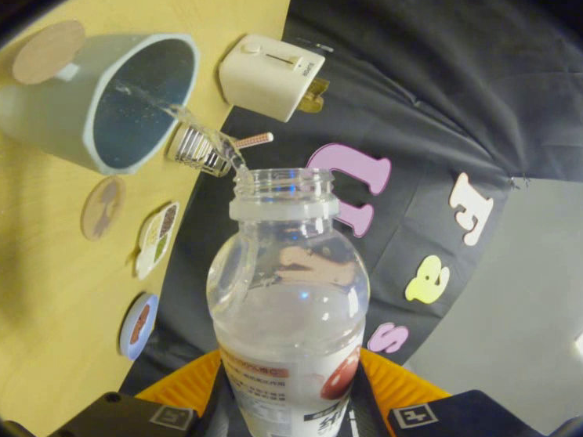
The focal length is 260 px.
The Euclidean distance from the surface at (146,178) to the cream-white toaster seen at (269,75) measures 26 centimeters.
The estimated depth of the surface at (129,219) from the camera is 31 centimeters.
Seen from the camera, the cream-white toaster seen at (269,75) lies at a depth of 35 centimeters.
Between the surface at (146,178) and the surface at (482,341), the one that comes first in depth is the surface at (146,178).
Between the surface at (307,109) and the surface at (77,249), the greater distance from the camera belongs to the surface at (307,109).
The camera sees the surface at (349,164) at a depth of 85 centimeters.
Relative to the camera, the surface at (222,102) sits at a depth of 48 centimeters.
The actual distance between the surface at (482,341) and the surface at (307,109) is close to 164 centimeters.
